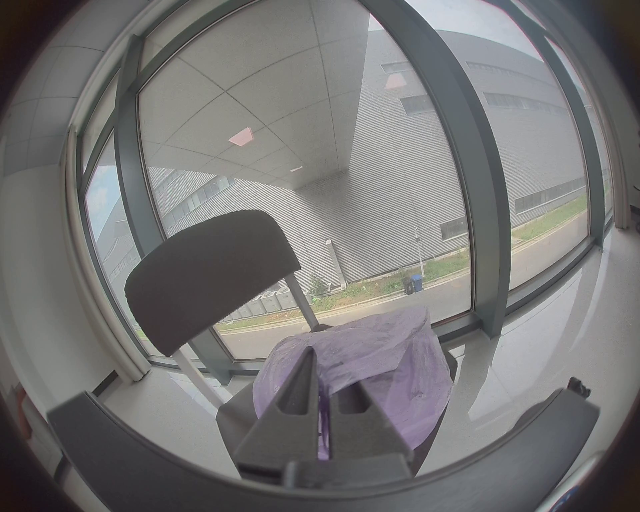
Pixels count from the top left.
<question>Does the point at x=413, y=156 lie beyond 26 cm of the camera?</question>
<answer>Yes.</answer>
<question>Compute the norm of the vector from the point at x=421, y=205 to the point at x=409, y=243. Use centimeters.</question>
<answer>Around 16 cm, point to point.</answer>
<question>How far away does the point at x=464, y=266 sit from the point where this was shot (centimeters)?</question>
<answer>Approximately 62 cm.</answer>
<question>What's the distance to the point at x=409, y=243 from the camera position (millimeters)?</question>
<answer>Around 634 mm.</answer>
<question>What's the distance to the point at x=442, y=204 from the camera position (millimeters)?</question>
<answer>The camera is 567 mm from the point at x=442, y=204.</answer>
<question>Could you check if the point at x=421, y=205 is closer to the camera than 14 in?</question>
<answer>No.</answer>
